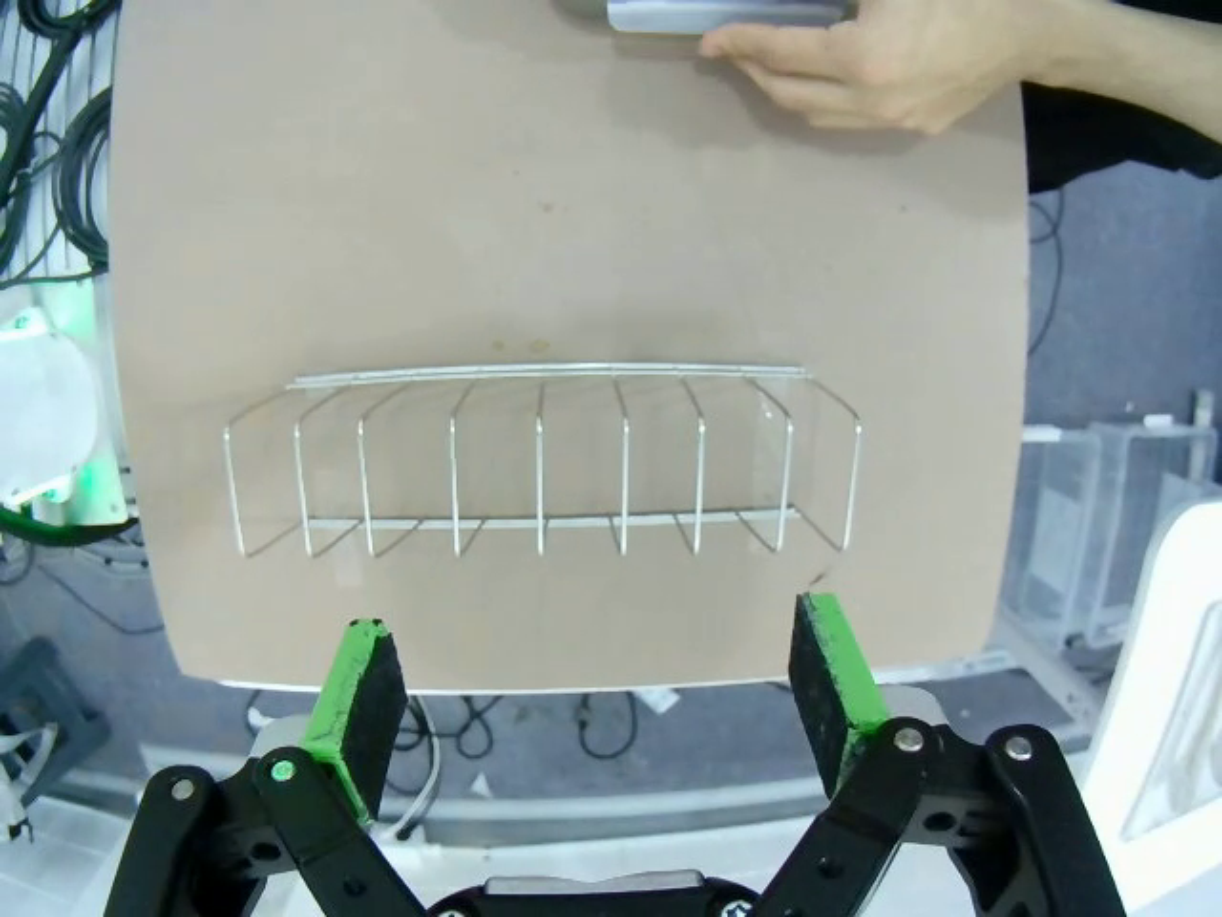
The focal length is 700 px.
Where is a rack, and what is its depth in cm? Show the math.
Pixel: (596, 396)
Opposite edges: (542, 363), (544, 554)
Apparent size = √((544 - 542)² + (554 - 363)²) = 191 px
Physical size ≈ 11.3 cm
Distance = focal length × physical size / apparent size = 700 × 11.3 / 191 = 41.4 cm
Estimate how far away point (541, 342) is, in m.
0.384
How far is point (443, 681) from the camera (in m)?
0.435
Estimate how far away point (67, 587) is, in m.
1.354
